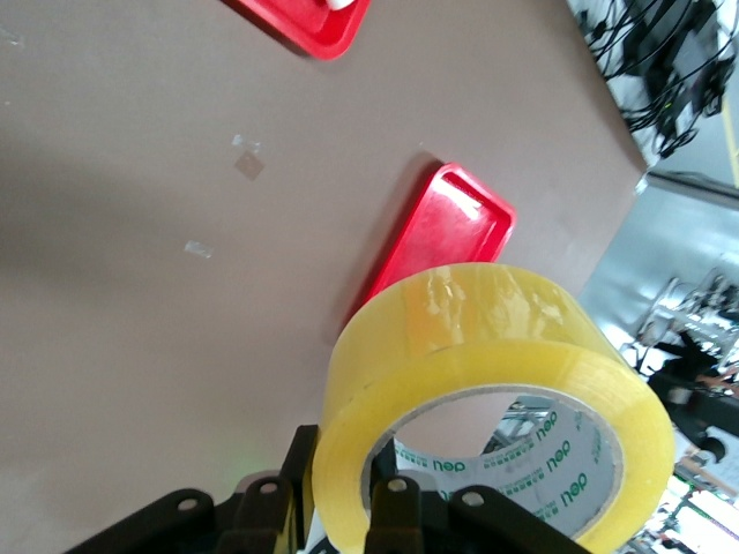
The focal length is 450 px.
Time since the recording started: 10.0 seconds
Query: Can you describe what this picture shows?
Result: A black gripper holds a big roll of yellow tape above a plain brownish-grey surface with red trays on it, with cables and equipment in the background.
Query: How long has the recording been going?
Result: 10.0 seconds
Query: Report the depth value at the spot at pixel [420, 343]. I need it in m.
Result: Looks like 0.12 metres.
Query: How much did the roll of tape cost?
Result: Can't tell from the photo.
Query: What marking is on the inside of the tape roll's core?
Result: Repeated green printed lettering on white.
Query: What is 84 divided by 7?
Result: 84 divided by 7 is 12.
